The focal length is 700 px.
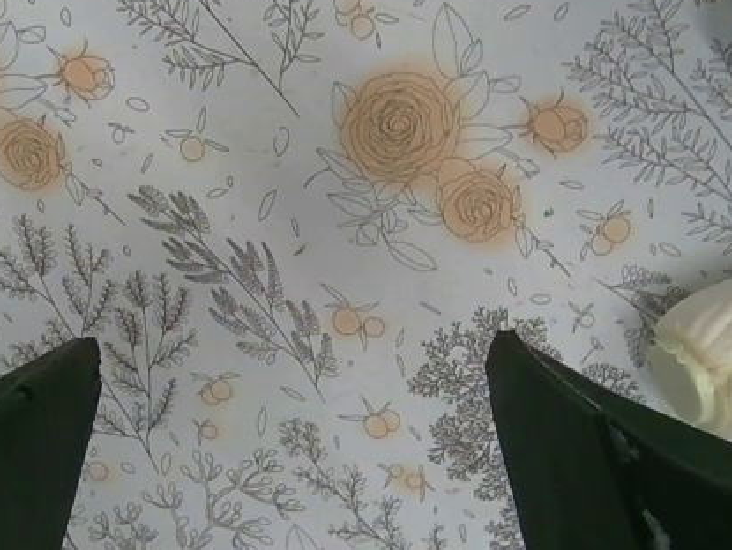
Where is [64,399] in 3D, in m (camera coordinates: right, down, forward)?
(-0.055, 0.023, 0.122)

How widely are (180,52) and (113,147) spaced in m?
0.044

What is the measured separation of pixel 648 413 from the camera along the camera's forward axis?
0.342ft

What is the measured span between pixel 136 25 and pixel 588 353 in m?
0.211

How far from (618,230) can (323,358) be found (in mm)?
122

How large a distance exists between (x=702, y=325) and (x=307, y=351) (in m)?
0.141

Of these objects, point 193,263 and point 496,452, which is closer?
point 193,263

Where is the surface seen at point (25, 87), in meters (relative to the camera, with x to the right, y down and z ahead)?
(-0.127, -0.070, 0.245)

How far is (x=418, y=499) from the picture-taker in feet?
0.981

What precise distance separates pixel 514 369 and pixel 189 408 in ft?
0.604

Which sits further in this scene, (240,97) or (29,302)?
(29,302)

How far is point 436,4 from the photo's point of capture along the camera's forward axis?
0.789ft

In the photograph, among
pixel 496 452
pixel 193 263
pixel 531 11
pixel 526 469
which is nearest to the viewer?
pixel 526 469

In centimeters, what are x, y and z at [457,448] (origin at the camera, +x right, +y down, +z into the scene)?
(3.7, 7.2, 29.2)

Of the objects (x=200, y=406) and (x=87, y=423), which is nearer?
(x=87, y=423)

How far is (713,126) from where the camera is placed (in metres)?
0.255

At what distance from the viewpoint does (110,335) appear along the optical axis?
275 millimetres

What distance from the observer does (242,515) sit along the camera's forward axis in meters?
0.301

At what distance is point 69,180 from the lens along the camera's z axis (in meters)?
0.256

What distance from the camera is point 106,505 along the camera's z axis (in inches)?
11.76

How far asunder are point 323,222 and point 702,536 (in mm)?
201

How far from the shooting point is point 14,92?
0.245 m

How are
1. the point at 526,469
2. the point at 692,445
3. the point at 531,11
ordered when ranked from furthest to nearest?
the point at 531,11 > the point at 526,469 > the point at 692,445
